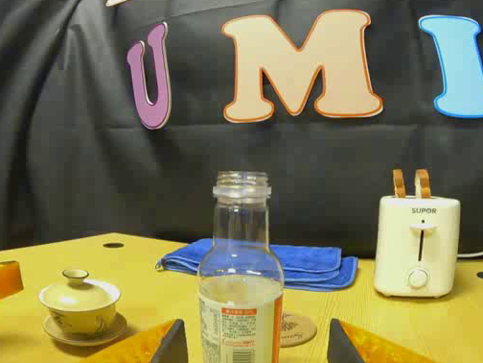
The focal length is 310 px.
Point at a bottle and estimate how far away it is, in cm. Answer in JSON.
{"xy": [241, 288], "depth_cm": 18.2}
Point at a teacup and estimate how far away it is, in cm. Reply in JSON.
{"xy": [80, 303], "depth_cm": 24.7}
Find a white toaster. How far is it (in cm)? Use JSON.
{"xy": [416, 245], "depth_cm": 39.1}
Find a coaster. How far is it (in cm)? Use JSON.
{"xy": [301, 328], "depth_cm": 32.4}
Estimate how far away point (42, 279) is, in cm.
42.4
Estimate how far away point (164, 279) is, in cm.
49.6
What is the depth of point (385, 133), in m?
0.61
